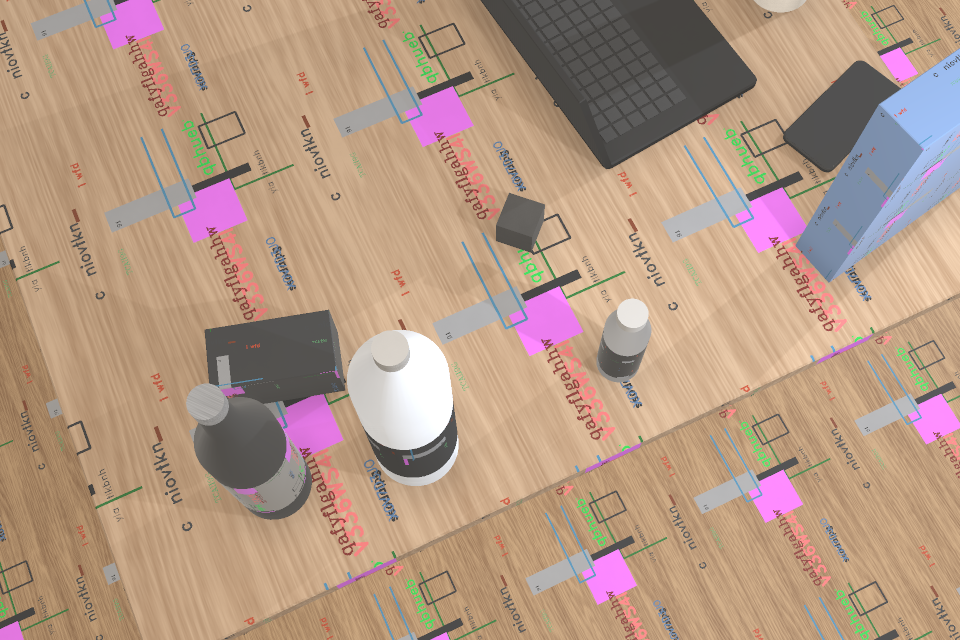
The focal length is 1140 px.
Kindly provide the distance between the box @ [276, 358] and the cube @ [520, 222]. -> about 0.30 m
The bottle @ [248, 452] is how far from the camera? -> about 0.98 m
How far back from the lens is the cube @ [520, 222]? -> about 1.24 m
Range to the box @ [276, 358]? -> about 1.16 m
